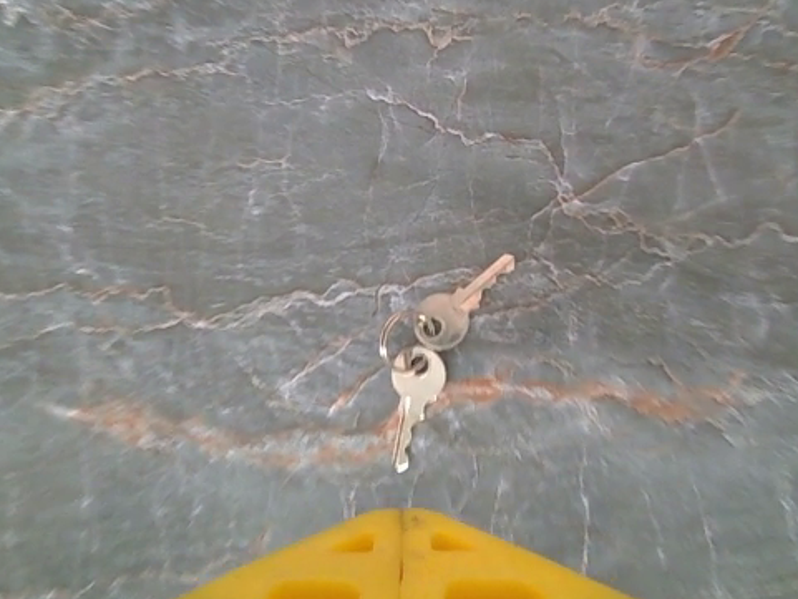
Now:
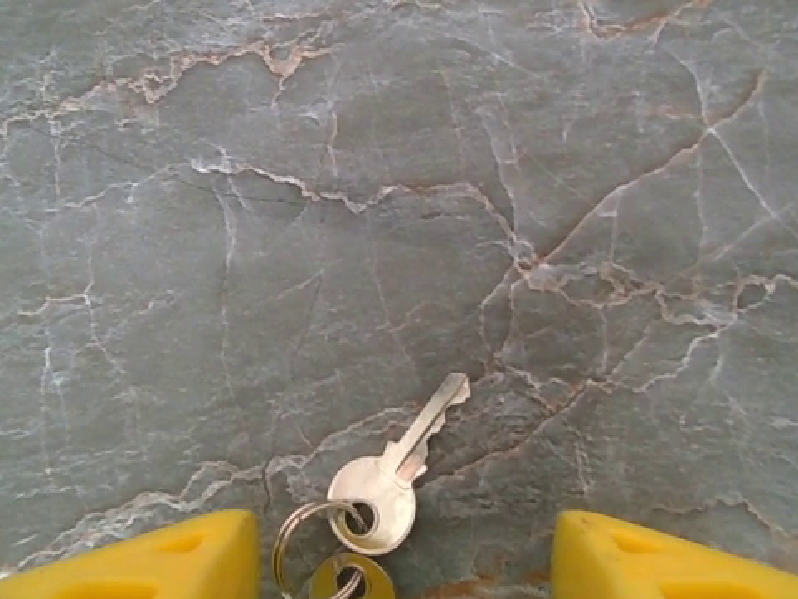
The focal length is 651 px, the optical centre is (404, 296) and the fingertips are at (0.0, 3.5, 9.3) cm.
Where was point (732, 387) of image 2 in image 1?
[672, 296]
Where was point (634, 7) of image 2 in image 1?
[669, 52]
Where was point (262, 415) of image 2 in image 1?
[383, 257]
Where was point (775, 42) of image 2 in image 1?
[751, 93]
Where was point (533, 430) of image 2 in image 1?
[547, 298]
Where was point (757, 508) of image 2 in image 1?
[669, 369]
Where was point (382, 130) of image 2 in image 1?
[494, 96]
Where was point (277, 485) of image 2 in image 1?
[384, 301]
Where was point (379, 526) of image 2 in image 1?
[443, 334]
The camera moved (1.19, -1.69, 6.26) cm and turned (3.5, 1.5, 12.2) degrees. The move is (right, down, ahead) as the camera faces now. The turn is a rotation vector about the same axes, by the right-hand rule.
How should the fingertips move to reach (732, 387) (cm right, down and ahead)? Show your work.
Match in image 1: (672, 296)
Lens distortion: small
Corrected for the turn = (672, 296) rotated by (-3.5, -1.5, -12.2) degrees = (650, 281)
Shift in y = 281 - 387 = -106 px
Pixels from centre = 281 - 296 = -15 px
Depth = (focal length * move down - pixels from centre * move ahead) / shift = (651 * (-1.69) - (-15) * 6.26) / (-106) = (-1100.19 - (-93.9)) / (-106) = -1006.29 / (-106) = 9.5 cm
Right of the camera = (x - centre x) * depth / focal length = (732 - 404) * 9.5 / 651 = 4.8 cm
Down from the camera = (y - centre y) * depth / focal length = (387 - 296) * 9.5 / 651 = 1.3 cm
Offset = (right, down, depth) - fingertips = (4.8, 1.3, 9.5) - (0.0, 3.5, 9.3) = (4.8, -2.2, 0.2) cm
Between the fingers? no
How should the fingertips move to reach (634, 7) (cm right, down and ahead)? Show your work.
Match in image 1: (669, 52)
Lens distortion: small
Corrected for the turn = (669, 52) rotated by (-3.5, -1.5, -12.2) degrees = (592, 51)
Shift in y = 51 - 7 = 44 px
Pixels from centre = 51 - 296 = -245 px
Depth = (focal length * move down - pixels from centre * move ahead) / shift = (651 * (-1.69) - (-245) * 6.26) / 44 = (-1100.19 - (-1533.7)) / 44 = 433.51 / 44 = 9.9 cm
Right of the camera = (x - centre x) * depth / focal length = (634 - 404) * 9.9 / 651 = 3.5 cm
Down from the camera = (y - centre y) * depth / focal length = (7 - 296) * 9.9 / 651 = -4.4 cm
Offset = (right, down, depth) - fingertips = (3.5, -4.4, 9.9) - (0.0, 3.5, 9.3) = (3.5, -7.9, 0.6) cm
Between the fingers? no
